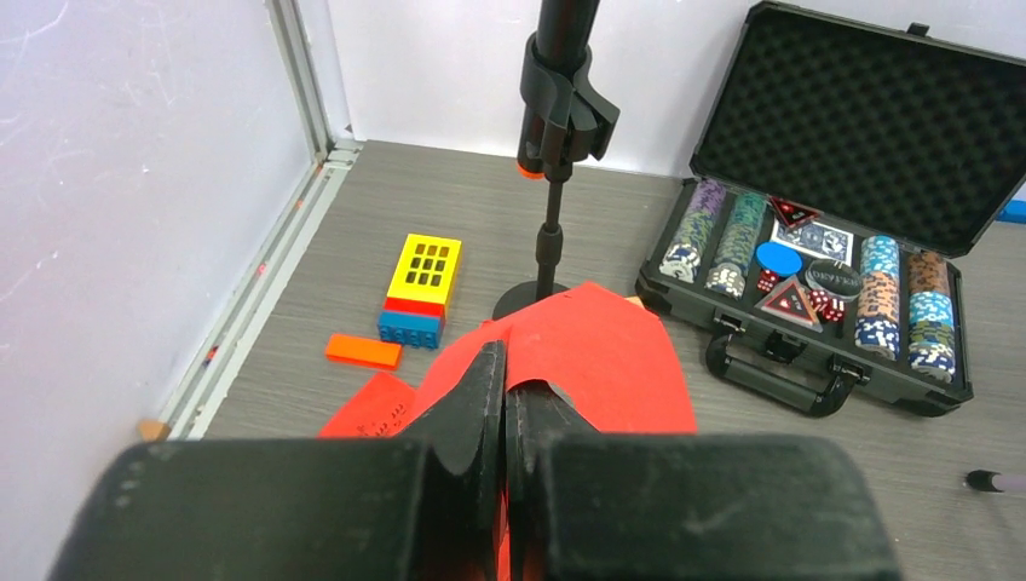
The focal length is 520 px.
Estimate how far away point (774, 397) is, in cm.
53.4
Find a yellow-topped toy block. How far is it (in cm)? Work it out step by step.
Location: (428, 259)
Endpoints: (399, 261), (455, 277)
Size in pixels = √((455 − 399)² + (277 − 261)²) = 58 px
True size ≈ 6.8 cm
Depth = focal length × true size ÷ size in pixels = 520 × 6.8 ÷ 58 = 61.0 cm
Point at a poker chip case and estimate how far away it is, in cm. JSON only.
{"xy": [866, 121], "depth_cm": 59.9}
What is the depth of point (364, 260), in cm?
64.0
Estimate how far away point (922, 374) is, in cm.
50.4
